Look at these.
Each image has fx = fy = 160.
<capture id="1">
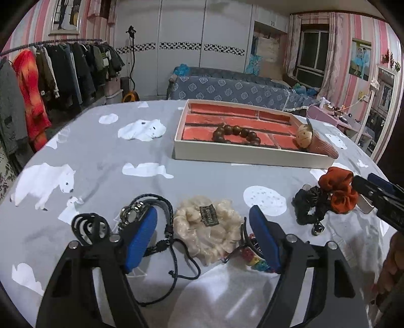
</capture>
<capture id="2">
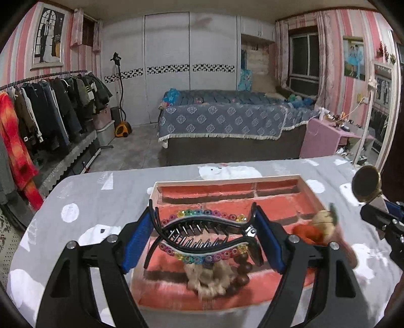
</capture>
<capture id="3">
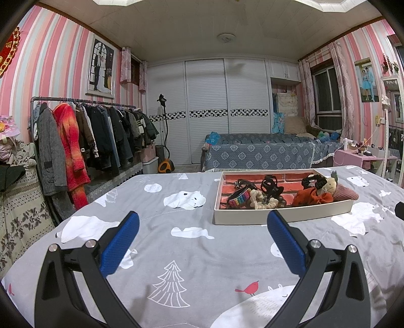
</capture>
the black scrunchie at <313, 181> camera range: 31.9 centimetres.
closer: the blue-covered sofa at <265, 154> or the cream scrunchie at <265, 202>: The cream scrunchie.
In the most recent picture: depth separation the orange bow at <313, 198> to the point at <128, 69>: 200.9 centimetres.
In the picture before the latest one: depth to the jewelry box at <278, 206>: 28.6 centimetres.
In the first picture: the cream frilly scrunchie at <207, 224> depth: 14.6 centimetres.
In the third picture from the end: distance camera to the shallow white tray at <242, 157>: 24.4 centimetres.
